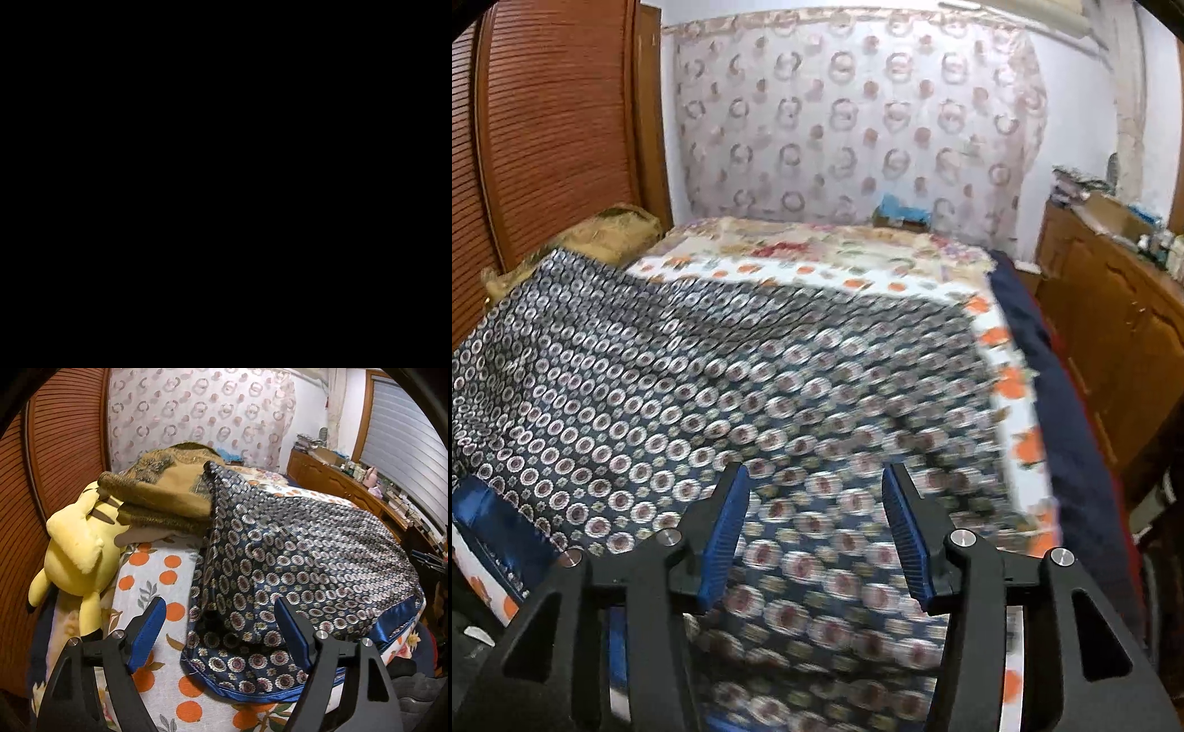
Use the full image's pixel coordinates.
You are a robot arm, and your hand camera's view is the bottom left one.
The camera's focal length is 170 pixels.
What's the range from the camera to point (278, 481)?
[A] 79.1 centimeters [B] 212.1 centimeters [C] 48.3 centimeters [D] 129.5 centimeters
[D] 129.5 centimeters
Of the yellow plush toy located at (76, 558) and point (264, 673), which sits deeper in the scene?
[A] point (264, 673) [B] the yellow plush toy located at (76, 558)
[B] the yellow plush toy located at (76, 558)
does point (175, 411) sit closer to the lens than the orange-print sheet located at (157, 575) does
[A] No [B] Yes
[A] No
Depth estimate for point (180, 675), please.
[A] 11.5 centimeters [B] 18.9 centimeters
[A] 11.5 centimeters
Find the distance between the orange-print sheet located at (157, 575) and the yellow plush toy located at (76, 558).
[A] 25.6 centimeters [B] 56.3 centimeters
[A] 25.6 centimeters
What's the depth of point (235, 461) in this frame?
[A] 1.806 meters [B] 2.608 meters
[A] 1.806 meters
